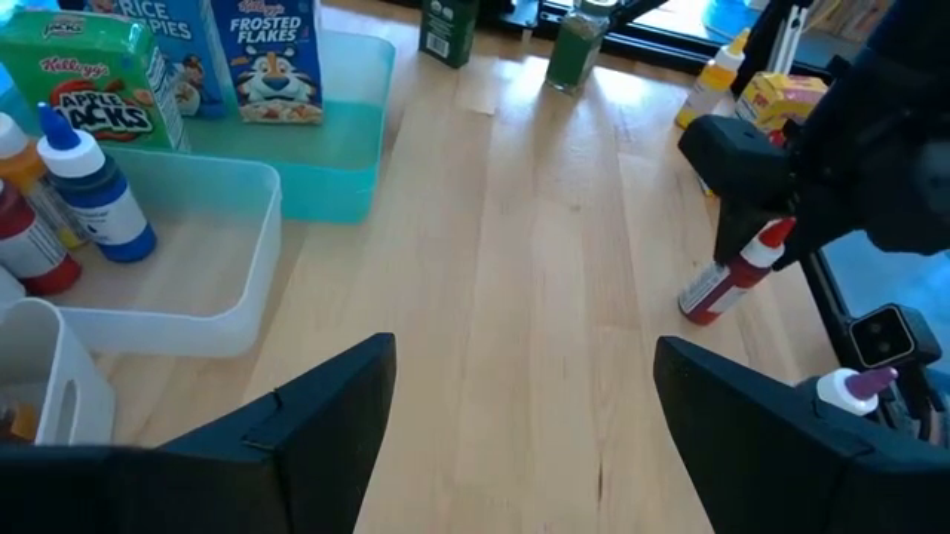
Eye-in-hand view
If a conveyor moved the blue bottle at 86,178 sideways until it reached the gripper, would it carry the blue bottle at 86,178 left or right in the camera image?
right
If each half of the frame held a separate inventory, which half's inventory, left or right, would contain the blue bottle at 86,178?
left
